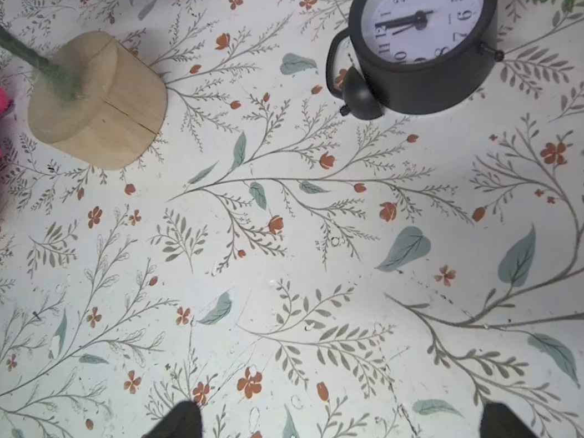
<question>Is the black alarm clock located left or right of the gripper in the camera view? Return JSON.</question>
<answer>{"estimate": "right"}</answer>
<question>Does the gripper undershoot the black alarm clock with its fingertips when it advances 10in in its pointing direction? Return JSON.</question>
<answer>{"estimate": false}</answer>
